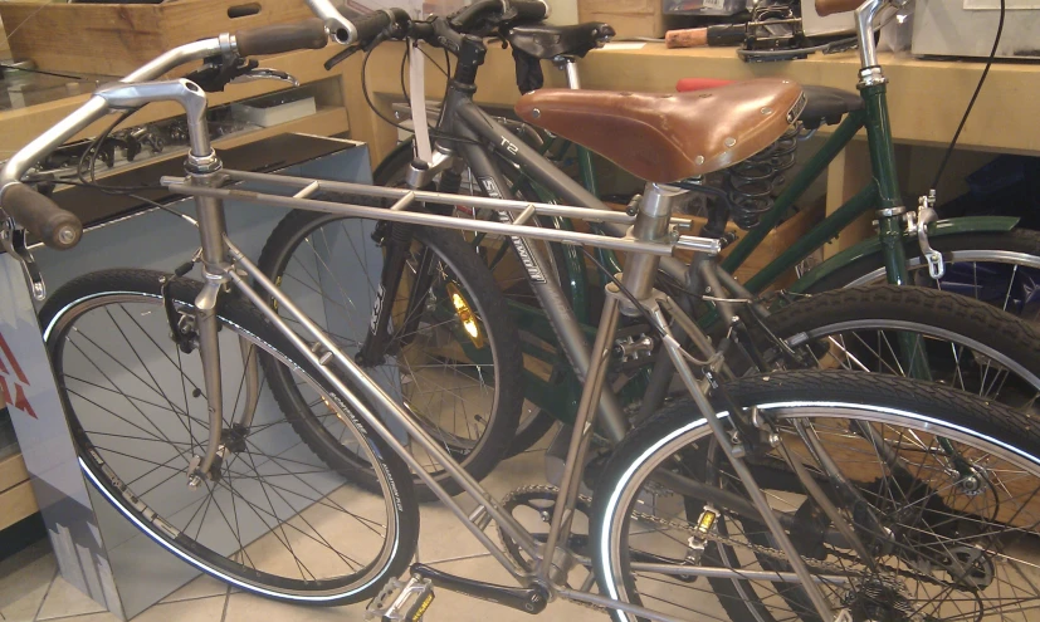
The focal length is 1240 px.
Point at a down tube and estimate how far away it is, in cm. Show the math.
Pixel: (535, 256)
Edge pixels: (464, 101), (620, 440)
Size in the image = sqrt((620 - 464)^2 + (440 - 101)^2) = 373 px
Physical size ≈ 54.3 cm
Distance = focal length * physical size / size in the image = 1240 * 54.3 / 373 = 180.5 cm
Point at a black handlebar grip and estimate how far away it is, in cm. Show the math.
Pixel: (282, 38)
Edge pixels: (237, 43), (327, 34)
Size in the image = sqrt((327 - 237)^2 + (43 - 34)^2) = 90 px
Physical size ≈ 11.0 cm
Distance = focal length * physical size / size in the image = 1240 * 11.0 / 90 = 151.6 cm
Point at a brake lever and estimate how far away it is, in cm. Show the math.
Pixel: (355, 50)
Edge pixels: (323, 65), (389, 34)
Size in the image = sqrt((389 - 323)^2 + (65 - 34)^2) = 73 px
Physical size ≈ 9.7 cm
Distance = focal length * physical size / size in the image = 1240 * 9.7 / 73 = 164.8 cm
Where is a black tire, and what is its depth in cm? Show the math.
Pixel: (240, 446)
Edge pixels: (48, 303), (384, 582)
Size in the image = sqrt((384 - 48)^2 + (582 - 303)^2) = 437 px
Physical size ≈ 71.2 cm
Distance = focal length * physical size / size in the image = 1240 * 71.2 / 437 = 202.0 cm
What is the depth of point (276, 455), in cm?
225.6
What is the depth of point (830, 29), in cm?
186.8
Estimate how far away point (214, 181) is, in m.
1.619
